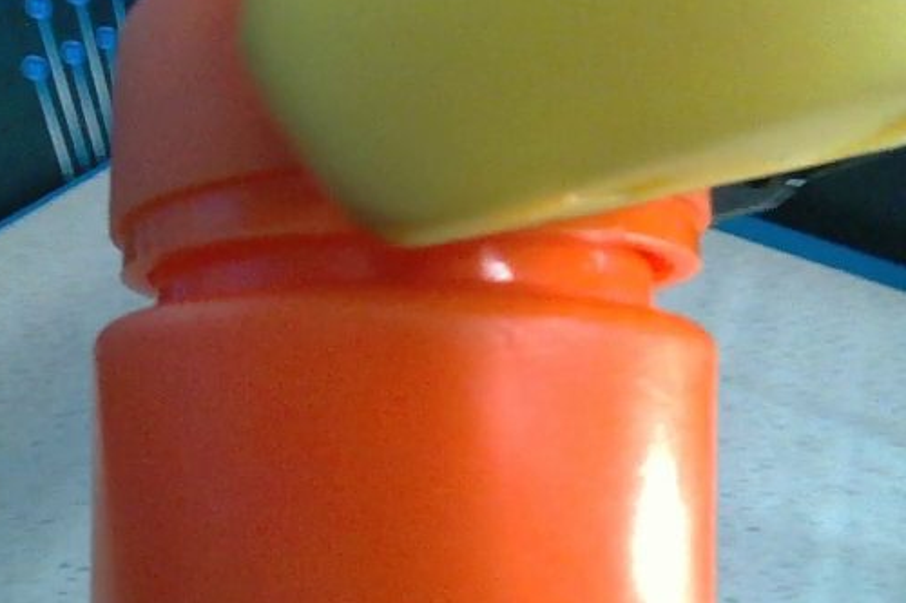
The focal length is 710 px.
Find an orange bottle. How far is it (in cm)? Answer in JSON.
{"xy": [404, 556], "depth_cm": 4.5}
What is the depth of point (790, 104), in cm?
3.7
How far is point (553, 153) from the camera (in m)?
0.04
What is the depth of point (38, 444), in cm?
39.6
